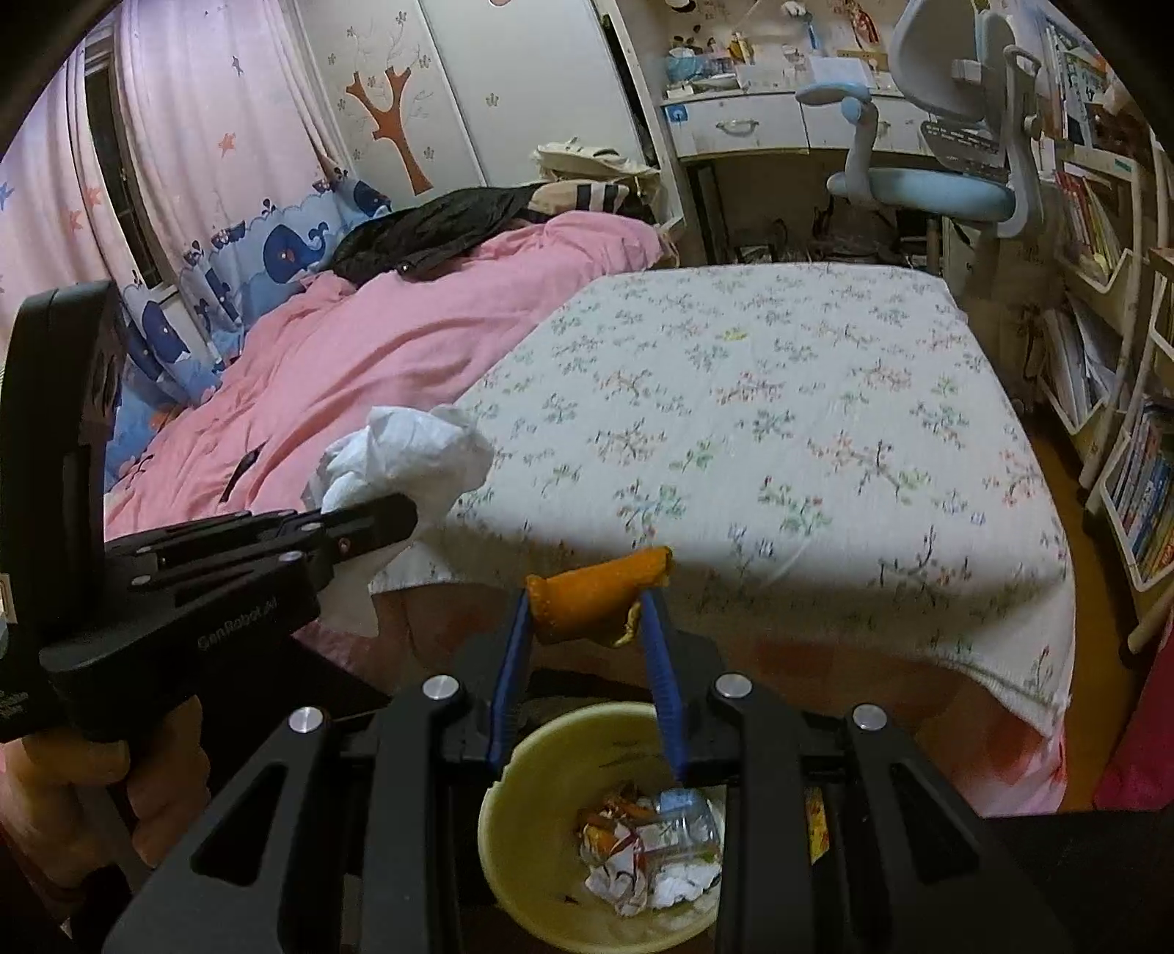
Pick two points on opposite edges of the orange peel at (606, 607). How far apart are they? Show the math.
Real size: about 2.5 cm
Opposite edges: (596, 563), (616, 646)
Size in the image = sqrt((616 - 596)^2 + (646 - 563)^2) = 85 px
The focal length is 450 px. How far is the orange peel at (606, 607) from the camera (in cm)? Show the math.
Distance from the camera = focal length * real size / size in the image = 450 * 2.5 / 85 = 13.2 cm
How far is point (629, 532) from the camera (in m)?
0.25
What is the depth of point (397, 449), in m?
0.16
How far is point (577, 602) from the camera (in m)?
0.12
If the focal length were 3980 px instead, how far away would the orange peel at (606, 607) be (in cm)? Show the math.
Distance from the camera = focal length * real size / size in the image = 3980 * 2.5 / 85 = 117.1 cm
